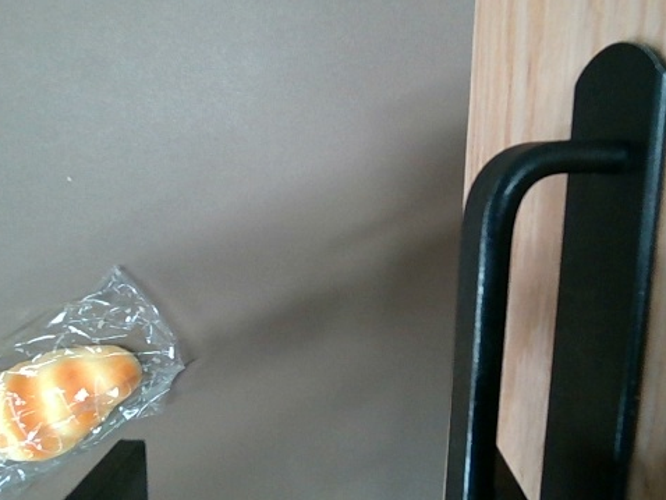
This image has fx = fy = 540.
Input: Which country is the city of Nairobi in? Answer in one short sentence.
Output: Nairobi is in Kenya.
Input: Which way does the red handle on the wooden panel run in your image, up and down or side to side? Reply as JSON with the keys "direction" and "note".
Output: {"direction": "up and down", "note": "The handle is black, not red."}
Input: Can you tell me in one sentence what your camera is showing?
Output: A bread roll in clear plastic lies on a plain grey surface, with a black handle mounted on light wood to the right.
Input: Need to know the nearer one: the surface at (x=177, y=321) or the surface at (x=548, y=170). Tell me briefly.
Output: Closer: the surface at (x=548, y=170)
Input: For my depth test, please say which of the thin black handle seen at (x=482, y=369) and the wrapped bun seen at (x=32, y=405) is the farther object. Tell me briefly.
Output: The wrapped bun, it's more distant.
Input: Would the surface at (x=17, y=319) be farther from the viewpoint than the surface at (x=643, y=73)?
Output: yep
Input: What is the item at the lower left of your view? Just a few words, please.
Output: A bread roll in clear plastic
